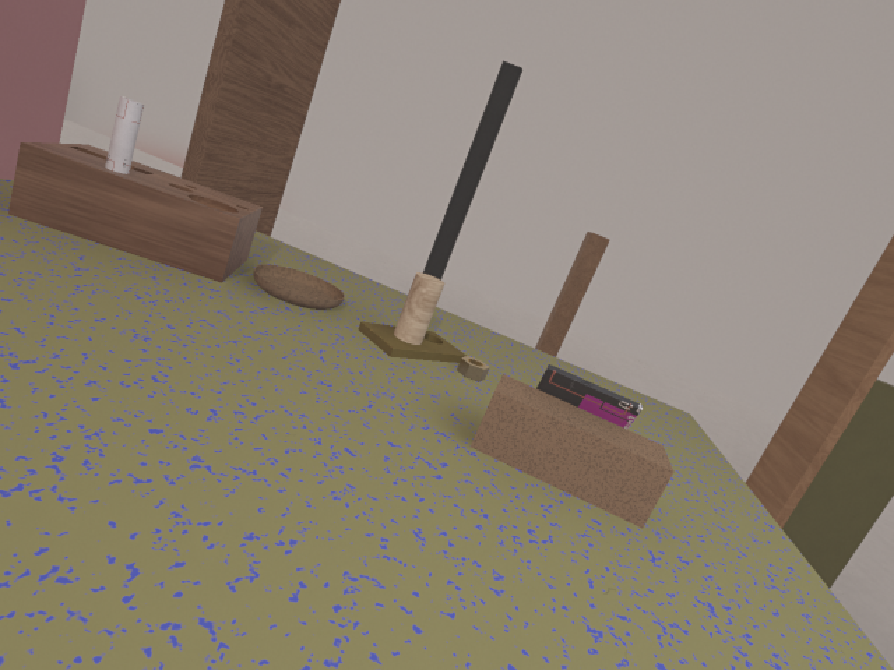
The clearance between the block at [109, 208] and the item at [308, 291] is 0.02 meters.
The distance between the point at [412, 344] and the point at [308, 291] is 0.14 meters.
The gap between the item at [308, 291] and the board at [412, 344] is 0.04 meters.
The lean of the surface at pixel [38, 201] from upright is 0 degrees.
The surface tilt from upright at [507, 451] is 0 degrees.
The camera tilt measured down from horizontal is 14 degrees.
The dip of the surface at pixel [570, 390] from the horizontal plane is 60 degrees.
